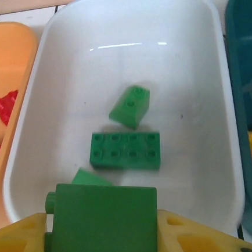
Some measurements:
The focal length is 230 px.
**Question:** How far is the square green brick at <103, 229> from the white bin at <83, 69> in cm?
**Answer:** It comes to 23.6 centimeters.

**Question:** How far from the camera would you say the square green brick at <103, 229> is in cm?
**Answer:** Estimated at 7.7 centimeters.

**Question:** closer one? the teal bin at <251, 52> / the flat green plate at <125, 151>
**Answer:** That would be the flat green plate.

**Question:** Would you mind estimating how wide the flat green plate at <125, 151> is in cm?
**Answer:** About 3.4 centimeters across.

